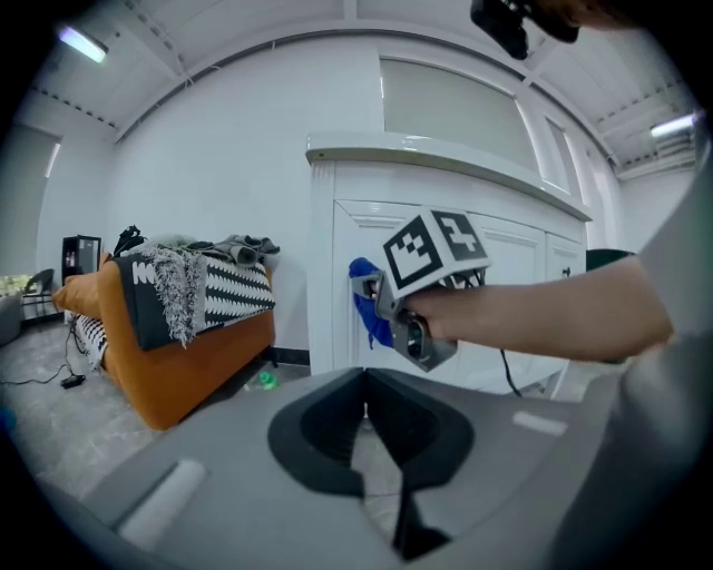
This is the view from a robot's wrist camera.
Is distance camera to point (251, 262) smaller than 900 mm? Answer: yep
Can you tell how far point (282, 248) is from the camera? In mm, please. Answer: 789
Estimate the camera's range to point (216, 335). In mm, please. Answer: 412
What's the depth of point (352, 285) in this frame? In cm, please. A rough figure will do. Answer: 27
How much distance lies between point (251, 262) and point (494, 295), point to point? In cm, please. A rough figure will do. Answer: 64
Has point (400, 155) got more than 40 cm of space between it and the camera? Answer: nope
